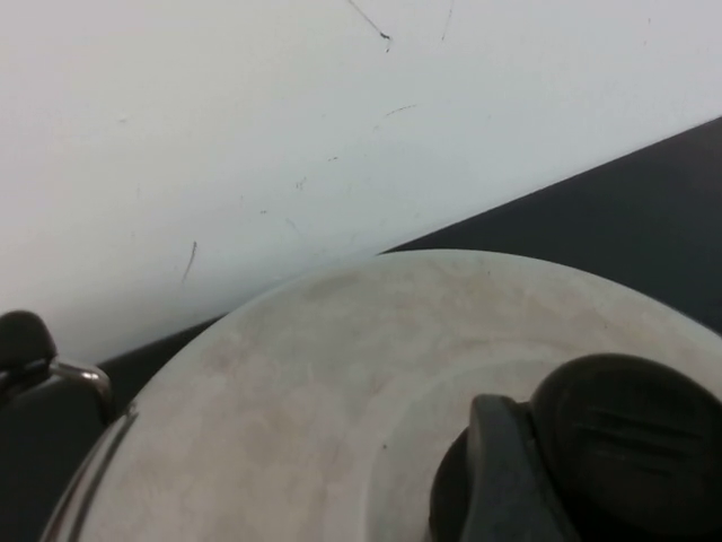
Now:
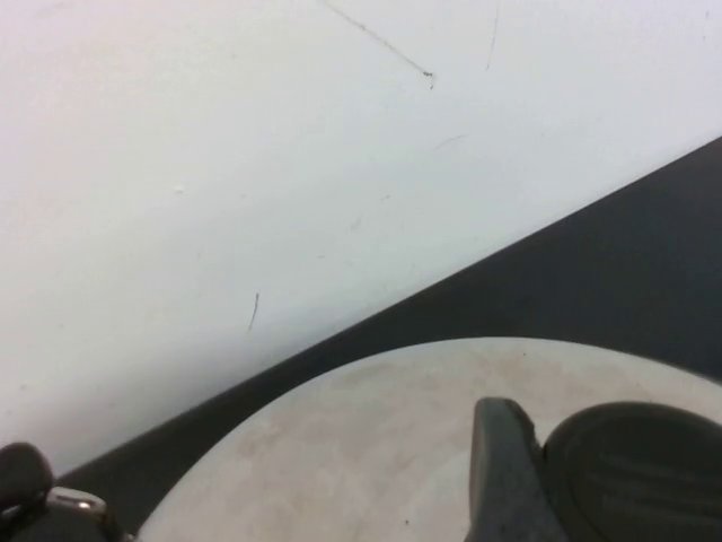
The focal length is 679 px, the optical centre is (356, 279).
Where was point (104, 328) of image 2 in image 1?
[30, 258]
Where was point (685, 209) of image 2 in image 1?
[616, 206]
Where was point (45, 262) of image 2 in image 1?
out of view
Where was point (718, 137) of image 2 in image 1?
[651, 143]
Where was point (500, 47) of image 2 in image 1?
[456, 20]
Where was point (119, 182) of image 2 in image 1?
[60, 102]
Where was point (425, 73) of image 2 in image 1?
[383, 35]
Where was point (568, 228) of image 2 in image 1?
[505, 214]
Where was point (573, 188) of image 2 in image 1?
[514, 175]
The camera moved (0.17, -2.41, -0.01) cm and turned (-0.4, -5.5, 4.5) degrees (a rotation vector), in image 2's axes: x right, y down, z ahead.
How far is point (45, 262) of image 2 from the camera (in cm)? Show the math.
Same point in image 1: out of view, so can't triangulate
Depth by eye ~ 29.1 cm
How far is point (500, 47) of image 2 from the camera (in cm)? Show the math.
Same point in image 1: (456, 20)
Lens distortion: small
Without the rotation = (456, 20) rotated by (0.4, 5.5, -4.5) degrees = (503, 0)
Shift in y = 0 - 47 = -47 px
Pixels from centre = 0 - 279 = -279 px
Depth = (focal length * move down - pixels from centre * move ahead) / shift = (679 * (-2.41) - (-279) * (-0.01)) / (-47) = (-1636.39 - 2.79) / (-47) = -1639.18 / (-47) = 34.9 cm
